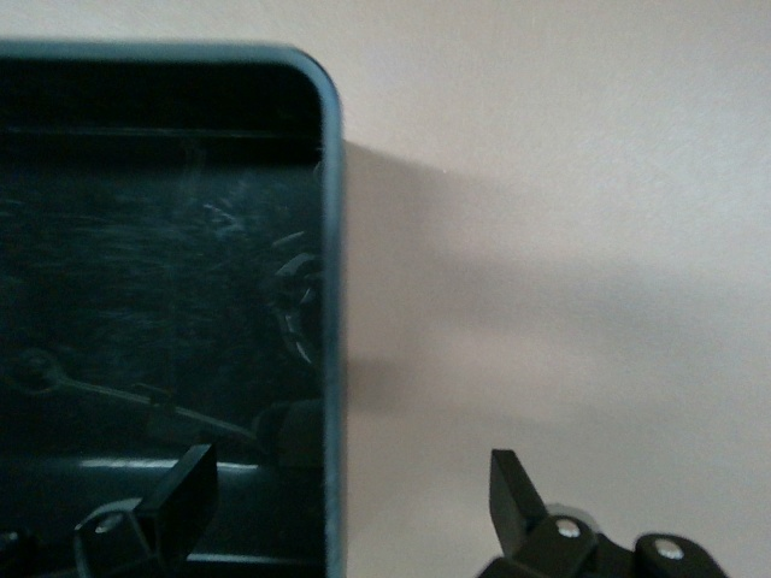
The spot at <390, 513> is 0 centimeters above the tabletop.
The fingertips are 7 centimeters off the tabletop.
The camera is 22 centimeters above the tabletop.
